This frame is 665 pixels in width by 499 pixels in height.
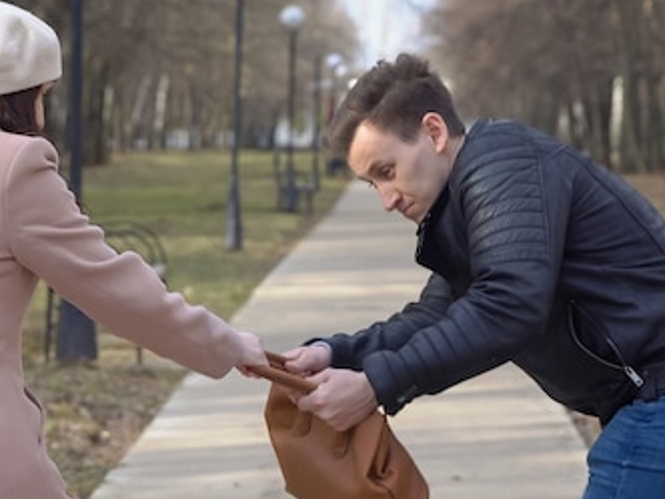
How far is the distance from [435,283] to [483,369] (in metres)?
0.48

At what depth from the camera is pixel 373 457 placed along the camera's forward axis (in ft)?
11.5

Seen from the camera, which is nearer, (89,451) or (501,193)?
(501,193)

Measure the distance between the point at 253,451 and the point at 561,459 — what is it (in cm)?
154

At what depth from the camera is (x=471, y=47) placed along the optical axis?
154 ft

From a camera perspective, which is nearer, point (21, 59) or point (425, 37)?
point (21, 59)

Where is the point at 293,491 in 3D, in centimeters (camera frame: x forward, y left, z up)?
(362, 8, -49)

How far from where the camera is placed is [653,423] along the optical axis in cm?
333

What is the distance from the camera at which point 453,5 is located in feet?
187

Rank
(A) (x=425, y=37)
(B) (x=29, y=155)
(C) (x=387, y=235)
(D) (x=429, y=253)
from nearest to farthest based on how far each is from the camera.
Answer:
(B) (x=29, y=155) < (D) (x=429, y=253) < (C) (x=387, y=235) < (A) (x=425, y=37)

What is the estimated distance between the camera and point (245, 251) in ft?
80.4

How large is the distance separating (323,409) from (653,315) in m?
0.65

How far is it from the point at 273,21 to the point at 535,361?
1746 inches

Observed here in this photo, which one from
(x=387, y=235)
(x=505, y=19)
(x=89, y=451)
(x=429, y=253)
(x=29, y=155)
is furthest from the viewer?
(x=505, y=19)

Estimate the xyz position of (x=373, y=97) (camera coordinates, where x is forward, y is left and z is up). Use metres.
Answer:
(3.44, -0.08, 0.29)

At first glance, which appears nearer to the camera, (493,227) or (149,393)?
(493,227)

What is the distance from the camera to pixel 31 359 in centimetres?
1242

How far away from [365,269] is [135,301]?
18.1 metres

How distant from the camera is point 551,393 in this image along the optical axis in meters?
3.66

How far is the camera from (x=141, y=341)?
319 centimetres

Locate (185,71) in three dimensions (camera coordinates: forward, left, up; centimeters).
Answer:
(5791, 476, 576)

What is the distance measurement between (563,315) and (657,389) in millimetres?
220

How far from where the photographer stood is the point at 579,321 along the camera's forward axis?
11.0 feet
